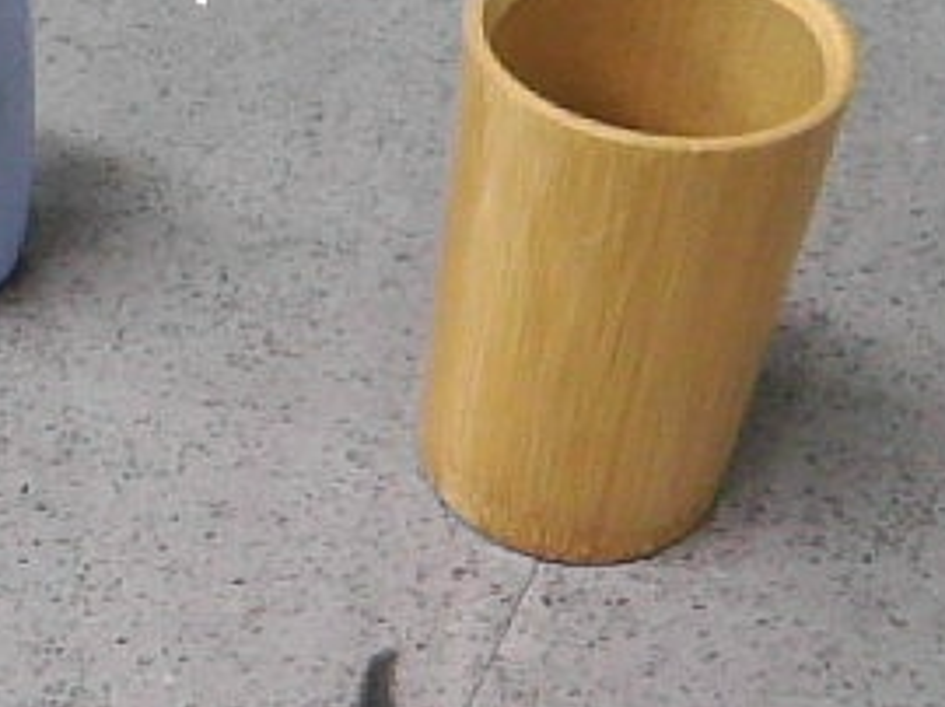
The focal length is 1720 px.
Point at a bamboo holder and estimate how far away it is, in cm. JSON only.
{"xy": [659, 78], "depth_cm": 40.7}
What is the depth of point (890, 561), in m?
0.430
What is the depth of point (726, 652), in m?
0.410
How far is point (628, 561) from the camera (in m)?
0.428
